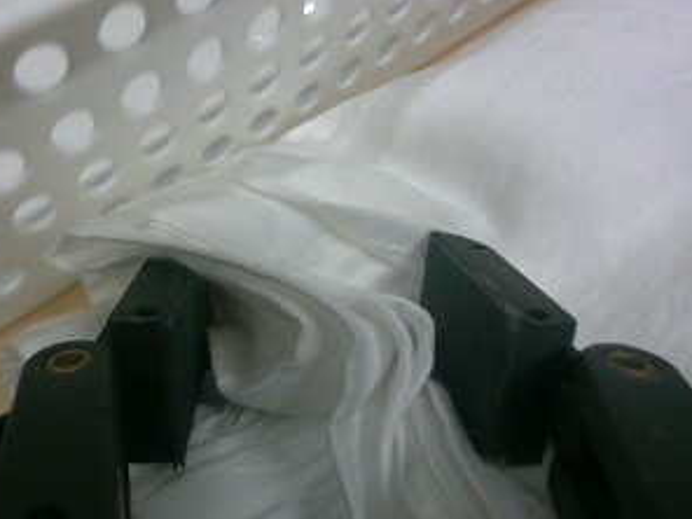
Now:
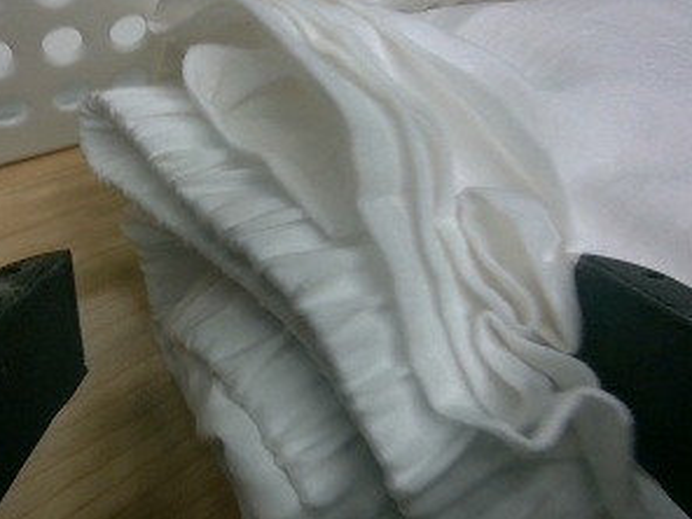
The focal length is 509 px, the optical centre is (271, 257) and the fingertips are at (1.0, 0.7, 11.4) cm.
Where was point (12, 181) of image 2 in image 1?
out of view
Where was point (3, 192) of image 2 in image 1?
out of view
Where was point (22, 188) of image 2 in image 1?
out of view
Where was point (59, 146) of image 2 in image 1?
[14, 317]
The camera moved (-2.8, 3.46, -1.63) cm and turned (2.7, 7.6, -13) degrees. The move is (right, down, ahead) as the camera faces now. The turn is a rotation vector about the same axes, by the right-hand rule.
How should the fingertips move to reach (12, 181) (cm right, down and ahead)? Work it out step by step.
In image 1: out of view, so can't triangulate
Depth ~ 13.5 cm
Right of the camera = (x - centre x) * depth / focal length = (12 - 271) * 13.5 / 509 = -6.9 cm
Down from the camera = (y - centre y) * depth / focal length = (181 - 257) * 13.5 / 509 = -2.0 cm
From the fingertips = (right, down, depth) - fingertips = (-6.9, -2.0, 13.5) - (1.0, 0.7, 11.4) = (-7.9, -2.7, 2.1) cm
Is that point where the fingertips would close? no
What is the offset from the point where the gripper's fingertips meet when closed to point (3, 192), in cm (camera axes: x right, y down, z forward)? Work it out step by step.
In image 1: out of view, so can't triangulate
Depth ~ 13.3 cm
Right of the camera = (x - centre x) * depth / focal length = (3 - 271) * 13.3 / 509 = -7.0 cm
Down from the camera = (y - centre y) * depth / focal length = (192 - 257) * 13.3 / 509 = -1.7 cm
From the fingertips = (right, down, depth) - fingertips = (-7.0, -1.7, 13.3) - (1.0, 0.7, 11.4) = (-8.0, -2.4, 1.9) cm
Is that point where the fingertips would close? no
